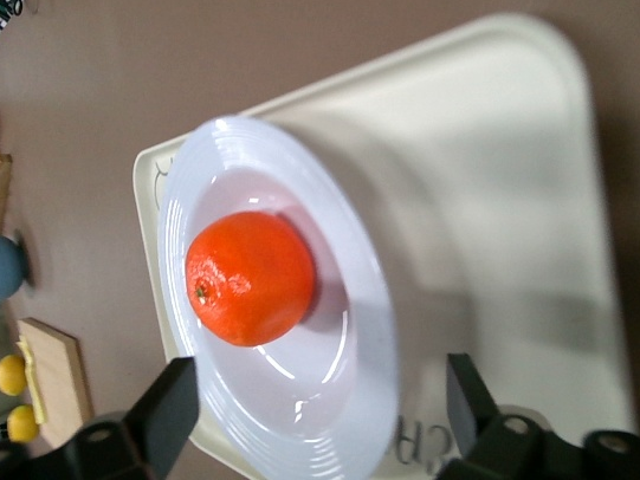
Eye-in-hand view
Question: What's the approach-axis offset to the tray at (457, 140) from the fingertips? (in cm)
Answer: About 4.8 cm

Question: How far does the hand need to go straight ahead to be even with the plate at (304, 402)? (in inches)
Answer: About 4.9 in

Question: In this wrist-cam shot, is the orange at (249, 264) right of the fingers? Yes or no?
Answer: No

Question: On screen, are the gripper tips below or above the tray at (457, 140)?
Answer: Below

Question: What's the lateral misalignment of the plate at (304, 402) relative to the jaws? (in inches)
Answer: Left: 0.8 in

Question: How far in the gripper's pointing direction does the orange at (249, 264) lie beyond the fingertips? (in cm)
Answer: About 8.6 cm

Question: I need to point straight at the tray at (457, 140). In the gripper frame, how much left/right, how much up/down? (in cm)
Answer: Right: 5.7 cm, up: 8.0 cm

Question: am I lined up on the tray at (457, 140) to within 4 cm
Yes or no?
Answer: No

